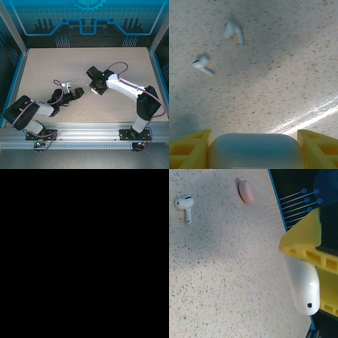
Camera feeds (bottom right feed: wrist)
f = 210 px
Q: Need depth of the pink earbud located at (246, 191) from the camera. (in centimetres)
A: around 41.2 cm
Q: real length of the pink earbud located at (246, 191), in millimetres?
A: around 49 mm
